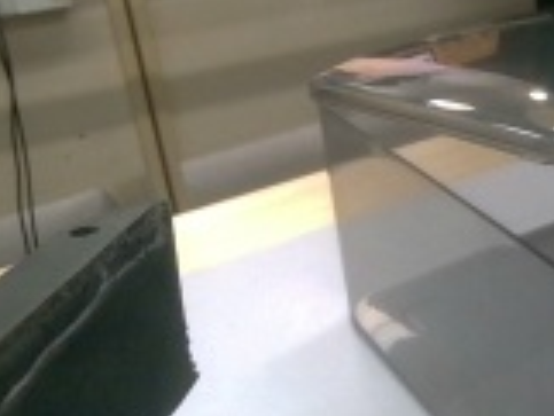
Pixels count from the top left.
The spot at (163,8) appears at a camera distance of 143cm.
The depth of the spot at (12,208) is 144cm.
The 3D distance between the spot at (335,376) and the spot at (273,18) comes to 131cm.
Relative to the camera, the spot at (280,328) is deeper than the spot at (442,238) by 11cm.
The spot at (225,146) lies at roughly 160cm from the camera.
The depth at the spot at (273,18) is 152cm.
The estimated depth of the spot at (335,376) from the camera is 28cm.
